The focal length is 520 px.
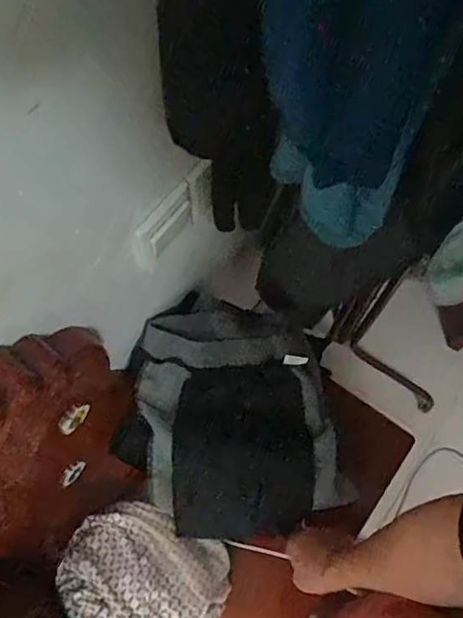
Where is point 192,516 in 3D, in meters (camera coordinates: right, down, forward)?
(-0.051, 0.276, 0.684)

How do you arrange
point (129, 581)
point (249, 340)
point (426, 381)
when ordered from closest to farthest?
point (129, 581)
point (249, 340)
point (426, 381)

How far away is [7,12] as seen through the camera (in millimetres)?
458

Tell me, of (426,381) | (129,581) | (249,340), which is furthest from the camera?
(426,381)

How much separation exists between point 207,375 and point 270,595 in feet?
1.022

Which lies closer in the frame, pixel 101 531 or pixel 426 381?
pixel 101 531

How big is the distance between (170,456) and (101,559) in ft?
0.499

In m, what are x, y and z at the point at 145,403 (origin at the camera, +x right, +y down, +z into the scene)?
(-0.117, 0.128, 0.701)

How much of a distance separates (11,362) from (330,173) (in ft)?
1.097

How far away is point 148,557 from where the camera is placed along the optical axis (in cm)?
65.8

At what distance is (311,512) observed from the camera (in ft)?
2.274

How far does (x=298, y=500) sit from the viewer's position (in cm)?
69.4

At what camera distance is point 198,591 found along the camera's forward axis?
64.5cm

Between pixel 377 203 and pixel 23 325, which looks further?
pixel 23 325

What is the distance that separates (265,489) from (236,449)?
0.215ft

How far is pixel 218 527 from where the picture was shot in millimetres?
685

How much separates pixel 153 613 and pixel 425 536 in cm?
37.7

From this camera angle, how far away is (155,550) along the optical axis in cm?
66.3

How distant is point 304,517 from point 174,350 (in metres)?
0.287

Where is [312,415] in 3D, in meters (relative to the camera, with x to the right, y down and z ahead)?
(0.111, 0.147, 0.711)

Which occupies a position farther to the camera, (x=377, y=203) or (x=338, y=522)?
(x=338, y=522)

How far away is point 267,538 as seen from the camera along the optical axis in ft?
2.268

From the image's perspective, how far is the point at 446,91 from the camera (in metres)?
0.330
